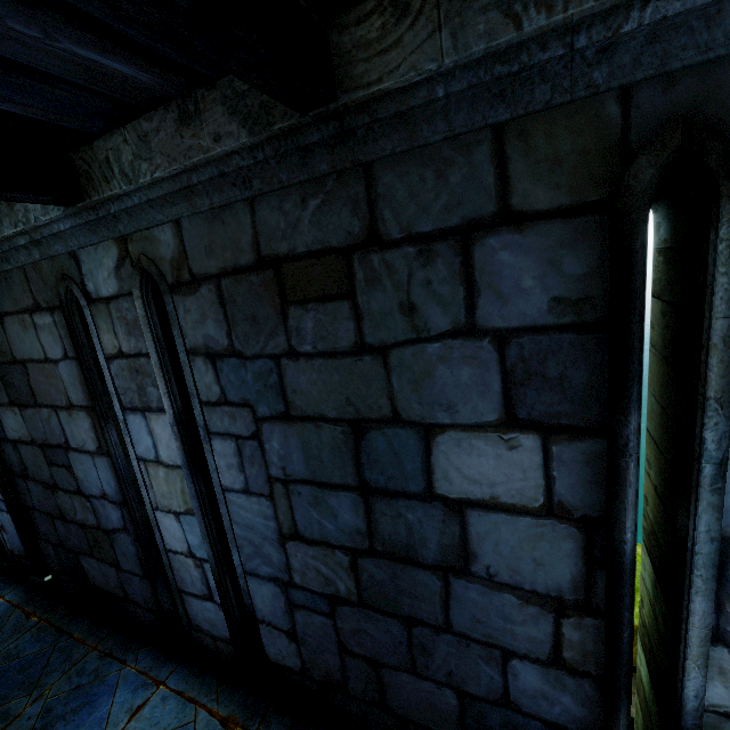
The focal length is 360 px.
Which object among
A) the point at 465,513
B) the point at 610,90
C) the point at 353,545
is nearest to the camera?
the point at 610,90

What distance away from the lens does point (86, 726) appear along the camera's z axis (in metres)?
3.15

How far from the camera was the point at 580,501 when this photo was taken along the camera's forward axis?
5.52ft

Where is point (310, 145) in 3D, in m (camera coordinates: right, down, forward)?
(-0.25, -1.02, 1.70)

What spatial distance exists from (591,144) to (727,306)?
2.44 feet

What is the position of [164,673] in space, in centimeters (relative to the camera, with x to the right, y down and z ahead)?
(-192, 297, 351)

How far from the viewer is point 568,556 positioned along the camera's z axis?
1.78 metres

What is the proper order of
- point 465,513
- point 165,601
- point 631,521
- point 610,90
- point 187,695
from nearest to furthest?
point 610,90 < point 631,521 < point 465,513 < point 187,695 < point 165,601

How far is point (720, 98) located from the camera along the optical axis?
1.16 metres

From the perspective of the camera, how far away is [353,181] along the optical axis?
1.73 m

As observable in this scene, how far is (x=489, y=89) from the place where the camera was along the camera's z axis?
1373 mm

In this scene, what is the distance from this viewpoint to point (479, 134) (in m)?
1.46

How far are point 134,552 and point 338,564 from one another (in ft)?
8.20

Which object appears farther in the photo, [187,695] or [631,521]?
[187,695]

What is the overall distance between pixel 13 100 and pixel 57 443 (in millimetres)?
3253

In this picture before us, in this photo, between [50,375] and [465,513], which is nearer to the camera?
[465,513]

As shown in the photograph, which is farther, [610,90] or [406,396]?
[406,396]

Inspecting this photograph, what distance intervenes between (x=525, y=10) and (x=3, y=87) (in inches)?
82.8

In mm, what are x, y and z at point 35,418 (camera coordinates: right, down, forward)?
(-3393, 547, 3764)

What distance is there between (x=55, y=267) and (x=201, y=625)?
11.3 feet

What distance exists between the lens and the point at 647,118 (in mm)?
1243

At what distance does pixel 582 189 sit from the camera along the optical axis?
1369 millimetres

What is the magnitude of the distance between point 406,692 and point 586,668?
1272 millimetres
